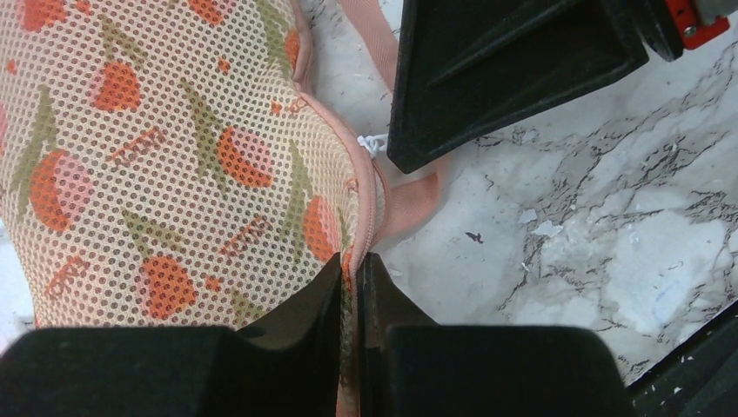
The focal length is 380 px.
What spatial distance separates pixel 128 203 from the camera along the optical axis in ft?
0.461

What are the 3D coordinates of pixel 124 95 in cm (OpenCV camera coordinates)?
(-9.8, -4.6, 14.7)

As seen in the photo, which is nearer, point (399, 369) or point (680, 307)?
point (399, 369)

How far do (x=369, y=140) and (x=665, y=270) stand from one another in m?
0.142

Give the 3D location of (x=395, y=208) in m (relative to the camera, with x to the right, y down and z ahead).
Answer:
(0.011, -0.002, 0.181)

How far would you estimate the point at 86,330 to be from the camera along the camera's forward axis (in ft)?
0.110

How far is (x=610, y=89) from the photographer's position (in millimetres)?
172

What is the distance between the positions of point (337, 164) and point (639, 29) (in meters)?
0.100

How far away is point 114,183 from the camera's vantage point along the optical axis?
0.139 meters

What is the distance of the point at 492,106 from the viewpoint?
118 millimetres

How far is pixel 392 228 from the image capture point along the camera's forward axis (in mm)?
179

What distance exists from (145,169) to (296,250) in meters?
0.066

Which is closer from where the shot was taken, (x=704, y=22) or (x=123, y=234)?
(x=704, y=22)

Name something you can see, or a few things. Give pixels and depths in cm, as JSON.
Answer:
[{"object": "pink strap", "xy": [409, 204], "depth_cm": 18.1}]

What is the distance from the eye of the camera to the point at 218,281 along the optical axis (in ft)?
0.465

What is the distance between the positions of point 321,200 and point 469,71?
0.075 m

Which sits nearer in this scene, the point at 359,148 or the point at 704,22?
the point at 704,22

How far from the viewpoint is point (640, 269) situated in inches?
6.54
